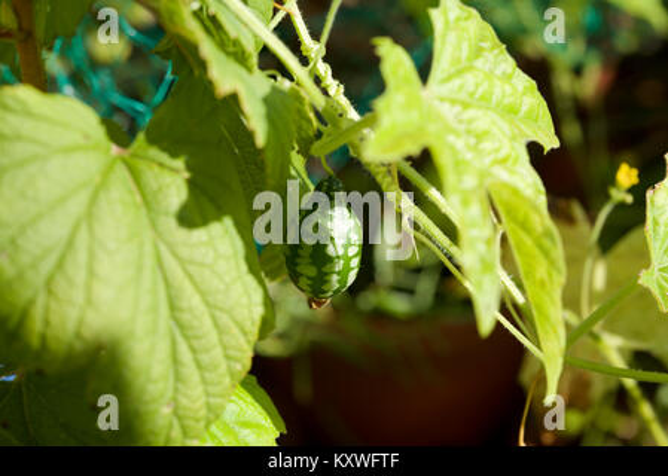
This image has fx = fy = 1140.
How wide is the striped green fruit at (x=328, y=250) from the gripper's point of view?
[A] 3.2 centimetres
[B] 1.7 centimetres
B
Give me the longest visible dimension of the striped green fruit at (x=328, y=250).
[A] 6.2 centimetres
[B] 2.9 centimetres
B
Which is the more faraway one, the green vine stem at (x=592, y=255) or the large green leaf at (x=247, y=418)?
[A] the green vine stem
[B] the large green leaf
A
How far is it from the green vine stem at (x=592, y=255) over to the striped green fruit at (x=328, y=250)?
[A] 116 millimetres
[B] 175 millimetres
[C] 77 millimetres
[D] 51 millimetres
B
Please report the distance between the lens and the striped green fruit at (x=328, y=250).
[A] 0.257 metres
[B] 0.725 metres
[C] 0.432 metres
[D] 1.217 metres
A
